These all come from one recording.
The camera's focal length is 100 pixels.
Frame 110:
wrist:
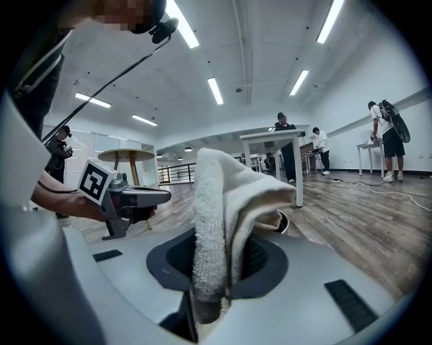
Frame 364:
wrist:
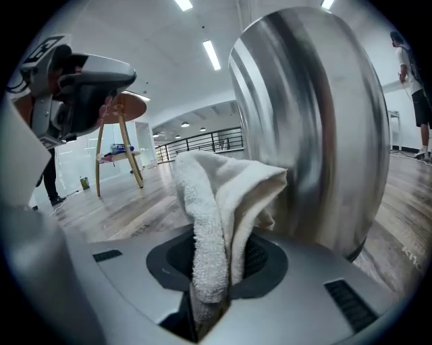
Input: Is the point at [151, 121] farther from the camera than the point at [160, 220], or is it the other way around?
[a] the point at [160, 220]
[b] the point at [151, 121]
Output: [b] the point at [151, 121]
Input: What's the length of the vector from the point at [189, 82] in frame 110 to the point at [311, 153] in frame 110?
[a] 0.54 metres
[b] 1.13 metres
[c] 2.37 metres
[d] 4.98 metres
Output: [d] 4.98 metres
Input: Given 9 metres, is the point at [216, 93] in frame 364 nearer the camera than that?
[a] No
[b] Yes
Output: [b] Yes
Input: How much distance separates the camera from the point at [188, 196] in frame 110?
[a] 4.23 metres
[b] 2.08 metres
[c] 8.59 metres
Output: [b] 2.08 metres
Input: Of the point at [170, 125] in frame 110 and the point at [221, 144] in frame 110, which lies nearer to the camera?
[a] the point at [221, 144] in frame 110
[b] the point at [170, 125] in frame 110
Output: [b] the point at [170, 125] in frame 110
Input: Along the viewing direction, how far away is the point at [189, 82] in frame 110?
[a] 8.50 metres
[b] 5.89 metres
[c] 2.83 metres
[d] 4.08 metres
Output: [c] 2.83 metres
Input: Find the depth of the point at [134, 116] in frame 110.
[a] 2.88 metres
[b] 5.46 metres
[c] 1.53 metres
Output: [a] 2.88 metres
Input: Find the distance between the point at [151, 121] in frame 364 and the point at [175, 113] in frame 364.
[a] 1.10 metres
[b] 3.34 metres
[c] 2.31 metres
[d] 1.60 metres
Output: [d] 1.60 metres
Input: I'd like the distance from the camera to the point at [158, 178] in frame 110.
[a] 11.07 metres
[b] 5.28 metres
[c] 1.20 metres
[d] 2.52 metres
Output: [b] 5.28 metres
